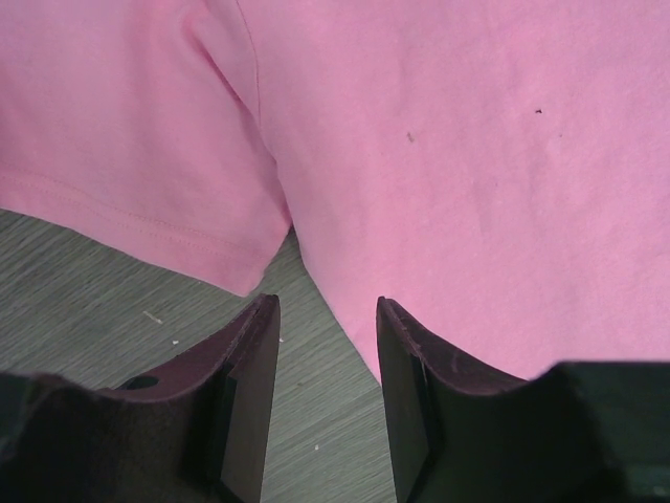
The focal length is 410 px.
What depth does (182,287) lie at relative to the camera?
8.29 inches

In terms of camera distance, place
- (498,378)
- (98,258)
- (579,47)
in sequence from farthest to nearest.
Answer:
(98,258), (579,47), (498,378)

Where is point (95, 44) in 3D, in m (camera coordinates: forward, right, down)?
(0.175, -0.104, -0.090)

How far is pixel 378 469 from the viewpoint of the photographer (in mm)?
247

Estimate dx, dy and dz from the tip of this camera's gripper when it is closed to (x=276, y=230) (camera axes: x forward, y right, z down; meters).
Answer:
(0.053, -0.026, -0.030)

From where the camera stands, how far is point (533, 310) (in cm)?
21.9

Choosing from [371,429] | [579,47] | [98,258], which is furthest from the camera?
[371,429]

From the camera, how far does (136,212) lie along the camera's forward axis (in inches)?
7.77

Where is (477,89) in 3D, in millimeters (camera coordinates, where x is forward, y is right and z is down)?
(187, 65, -75)

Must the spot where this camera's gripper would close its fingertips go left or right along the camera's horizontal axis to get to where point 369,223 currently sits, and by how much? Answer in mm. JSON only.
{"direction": "right", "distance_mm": 20}

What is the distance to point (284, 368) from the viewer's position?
225 millimetres

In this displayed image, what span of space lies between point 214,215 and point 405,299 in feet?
0.347

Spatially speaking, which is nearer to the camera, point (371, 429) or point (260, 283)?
point (260, 283)

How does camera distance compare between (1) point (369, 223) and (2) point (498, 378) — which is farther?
(1) point (369, 223)

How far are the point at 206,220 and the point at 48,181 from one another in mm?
75

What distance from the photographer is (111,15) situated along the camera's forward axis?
17.2 cm

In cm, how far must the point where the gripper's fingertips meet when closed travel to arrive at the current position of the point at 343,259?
5.9

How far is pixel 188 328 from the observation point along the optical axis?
217 millimetres

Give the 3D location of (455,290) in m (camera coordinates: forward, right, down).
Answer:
(0.215, 0.063, 0.019)

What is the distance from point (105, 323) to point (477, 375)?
0.666 feet

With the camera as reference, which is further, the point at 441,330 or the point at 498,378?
the point at 441,330

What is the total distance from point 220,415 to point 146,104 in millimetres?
161

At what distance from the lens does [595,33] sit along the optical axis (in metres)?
0.182

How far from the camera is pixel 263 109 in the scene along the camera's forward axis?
0.186 metres

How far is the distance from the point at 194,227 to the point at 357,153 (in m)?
0.087

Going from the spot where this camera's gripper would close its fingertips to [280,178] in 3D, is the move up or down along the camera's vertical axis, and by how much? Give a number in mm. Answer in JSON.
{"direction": "up", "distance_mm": 54}

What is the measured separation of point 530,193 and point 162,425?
0.198 m
